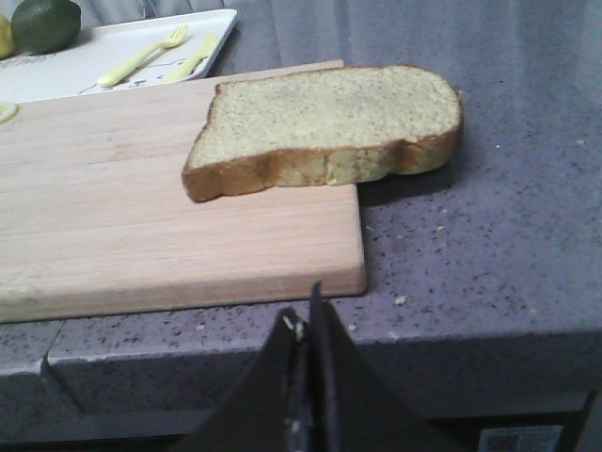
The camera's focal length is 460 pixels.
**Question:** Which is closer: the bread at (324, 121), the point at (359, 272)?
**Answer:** The point at (359, 272).

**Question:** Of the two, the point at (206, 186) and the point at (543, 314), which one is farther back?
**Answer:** The point at (206, 186).

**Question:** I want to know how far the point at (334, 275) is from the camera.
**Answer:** 7.1 in.

